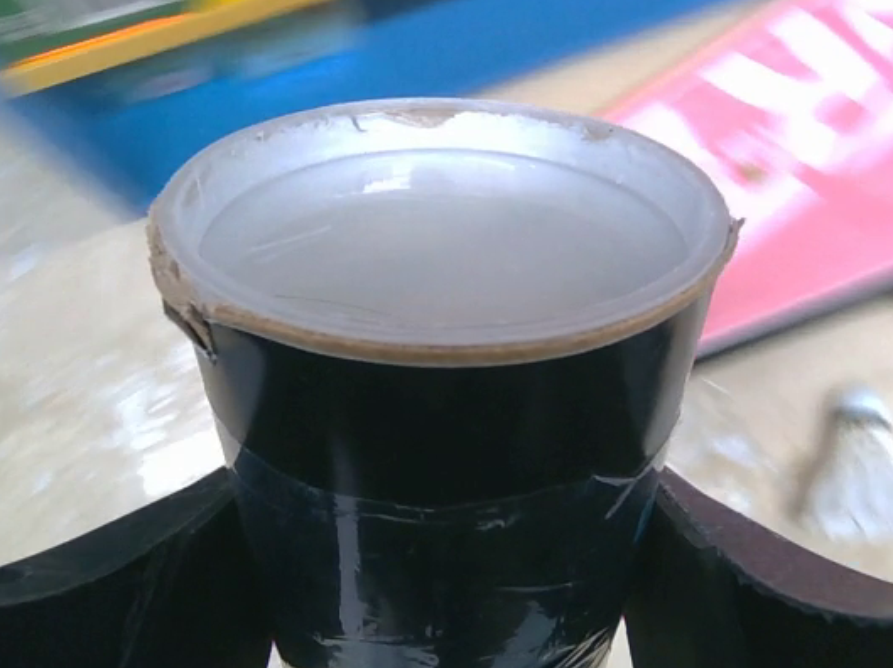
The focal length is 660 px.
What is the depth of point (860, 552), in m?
0.39
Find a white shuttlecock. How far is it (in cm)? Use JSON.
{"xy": [865, 496], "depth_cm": 39.6}
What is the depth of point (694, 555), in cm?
8.4
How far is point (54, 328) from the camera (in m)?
0.34
